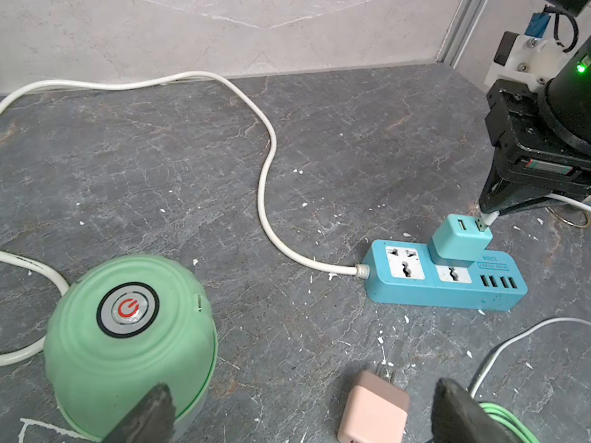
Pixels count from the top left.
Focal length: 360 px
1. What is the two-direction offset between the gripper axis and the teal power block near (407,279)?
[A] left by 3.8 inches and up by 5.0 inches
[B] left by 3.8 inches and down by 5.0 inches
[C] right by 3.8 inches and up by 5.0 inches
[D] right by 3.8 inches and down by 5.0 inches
D
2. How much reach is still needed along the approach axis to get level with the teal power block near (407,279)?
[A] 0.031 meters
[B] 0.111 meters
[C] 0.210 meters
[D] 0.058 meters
C
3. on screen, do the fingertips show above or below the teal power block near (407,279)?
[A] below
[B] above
A
